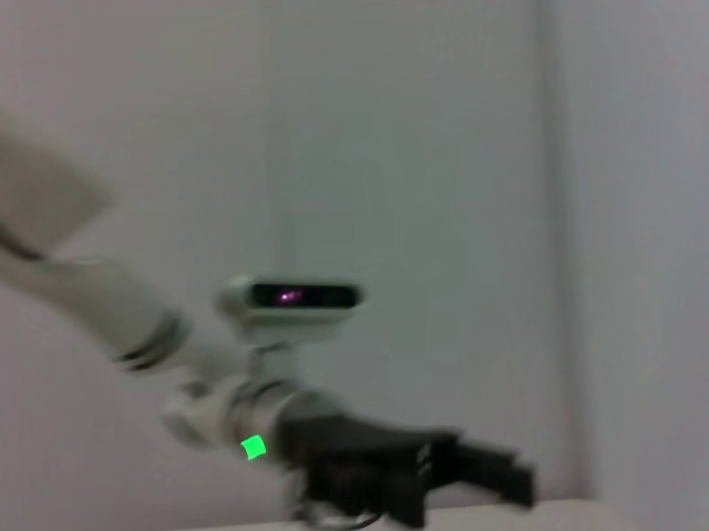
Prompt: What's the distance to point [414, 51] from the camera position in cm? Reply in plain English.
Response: The picture puts point [414, 51] at a depth of 81.4 cm.

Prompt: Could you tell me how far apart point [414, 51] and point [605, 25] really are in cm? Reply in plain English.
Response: From point [414, 51] to point [605, 25] it is 21.5 cm.

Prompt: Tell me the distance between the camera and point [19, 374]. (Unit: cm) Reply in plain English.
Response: Measured from the camera, point [19, 374] is 73.9 cm away.

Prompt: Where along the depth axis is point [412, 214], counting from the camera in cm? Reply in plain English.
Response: The estimated depth of point [412, 214] from the camera is 81.3 cm.

